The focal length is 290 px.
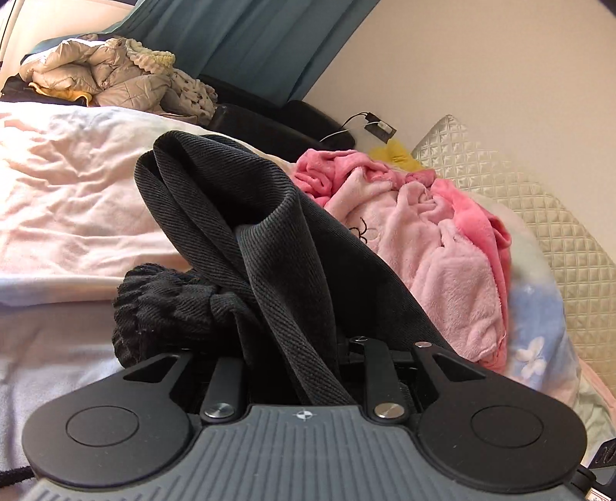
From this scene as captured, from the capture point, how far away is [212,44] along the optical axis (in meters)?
1.126

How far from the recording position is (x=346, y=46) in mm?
1458

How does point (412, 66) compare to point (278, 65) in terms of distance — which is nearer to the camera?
point (412, 66)

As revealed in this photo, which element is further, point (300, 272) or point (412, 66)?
point (412, 66)

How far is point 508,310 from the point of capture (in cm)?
40.9

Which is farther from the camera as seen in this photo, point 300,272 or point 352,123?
point 352,123

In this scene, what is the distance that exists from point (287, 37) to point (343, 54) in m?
0.373

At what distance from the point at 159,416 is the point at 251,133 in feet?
3.192

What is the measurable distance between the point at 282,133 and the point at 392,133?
1.923 ft

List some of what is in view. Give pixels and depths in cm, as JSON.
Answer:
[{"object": "black ribbed-knit garment", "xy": [246, 239], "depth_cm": 8.5}]

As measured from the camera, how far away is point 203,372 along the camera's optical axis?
0.084 metres

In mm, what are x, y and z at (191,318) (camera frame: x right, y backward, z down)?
(-35, -84, 19)

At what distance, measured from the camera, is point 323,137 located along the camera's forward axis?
1376 millimetres

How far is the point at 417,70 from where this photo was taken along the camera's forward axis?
3.712ft

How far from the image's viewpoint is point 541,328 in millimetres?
362

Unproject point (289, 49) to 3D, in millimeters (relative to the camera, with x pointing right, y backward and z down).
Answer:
(-90, -1388, -1229)

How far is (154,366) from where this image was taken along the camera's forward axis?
76 mm

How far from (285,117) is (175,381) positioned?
1751 millimetres
